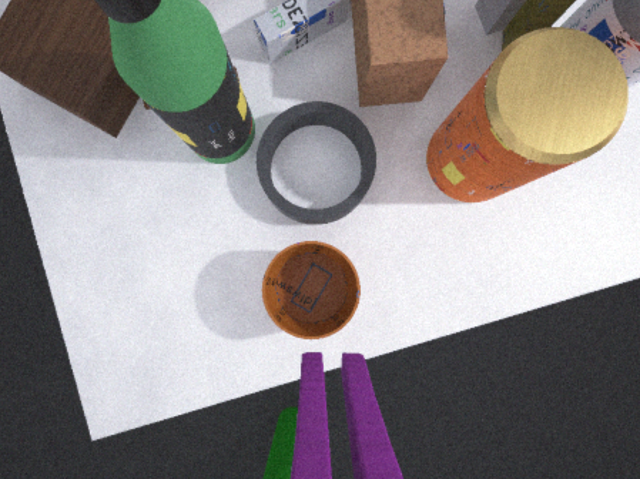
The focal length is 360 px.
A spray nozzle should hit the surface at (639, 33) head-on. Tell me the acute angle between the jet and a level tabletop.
0 deg
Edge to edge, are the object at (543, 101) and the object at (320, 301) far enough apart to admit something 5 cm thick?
yes
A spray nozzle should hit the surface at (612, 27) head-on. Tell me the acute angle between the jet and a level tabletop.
0 deg
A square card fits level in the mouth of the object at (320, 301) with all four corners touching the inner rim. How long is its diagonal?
6 cm
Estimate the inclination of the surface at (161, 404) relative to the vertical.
90 deg
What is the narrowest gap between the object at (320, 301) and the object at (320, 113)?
2 cm
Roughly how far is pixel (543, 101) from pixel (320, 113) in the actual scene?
15 cm
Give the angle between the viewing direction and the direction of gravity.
6 deg
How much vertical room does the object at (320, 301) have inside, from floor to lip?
5 cm
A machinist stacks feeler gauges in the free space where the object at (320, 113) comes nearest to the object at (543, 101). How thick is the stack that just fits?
4 cm
